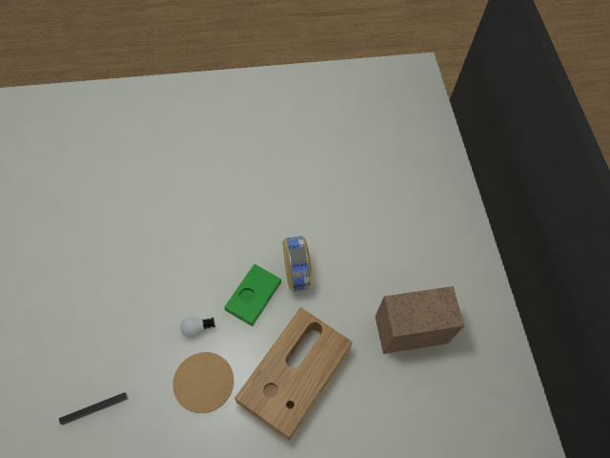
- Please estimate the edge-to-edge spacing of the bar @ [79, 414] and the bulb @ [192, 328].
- roughly 11.4 centimetres
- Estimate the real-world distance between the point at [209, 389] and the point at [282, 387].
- roughly 11.5 centimetres
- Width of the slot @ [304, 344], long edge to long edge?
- roughly 2.4 centimetres
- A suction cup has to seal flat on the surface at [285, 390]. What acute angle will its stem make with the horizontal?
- roughly 90°
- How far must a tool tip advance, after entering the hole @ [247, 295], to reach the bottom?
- roughly 0.9 centimetres
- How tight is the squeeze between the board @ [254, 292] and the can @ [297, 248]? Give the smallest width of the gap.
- roughly 1.0 centimetres
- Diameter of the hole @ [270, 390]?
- roughly 2.2 centimetres
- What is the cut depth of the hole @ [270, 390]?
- roughly 1.2 centimetres
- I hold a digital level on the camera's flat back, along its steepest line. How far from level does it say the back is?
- roughly 27°
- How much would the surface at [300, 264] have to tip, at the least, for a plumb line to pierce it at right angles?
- roughly 26°
